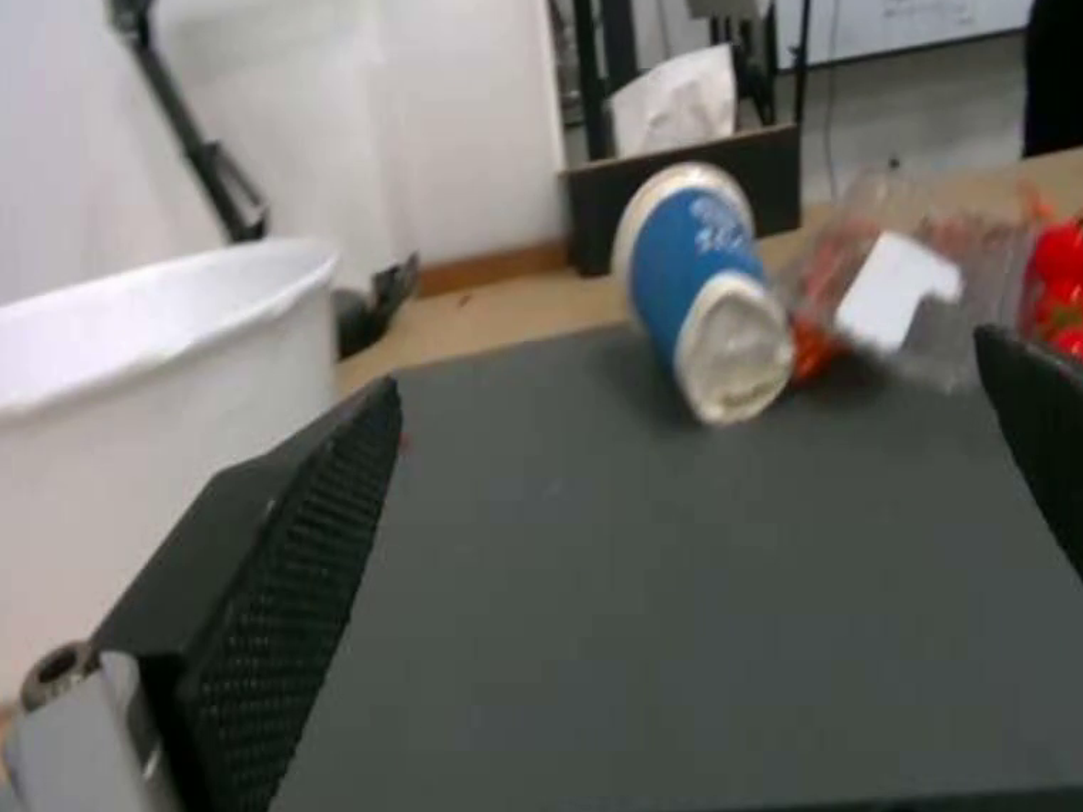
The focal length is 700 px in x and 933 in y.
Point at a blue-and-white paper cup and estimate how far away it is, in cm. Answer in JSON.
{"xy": [685, 262], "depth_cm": 35.1}
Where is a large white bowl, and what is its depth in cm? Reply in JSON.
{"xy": [97, 397], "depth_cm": 22.9}
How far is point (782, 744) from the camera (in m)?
0.181
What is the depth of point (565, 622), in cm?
23.7
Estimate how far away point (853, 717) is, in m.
0.184
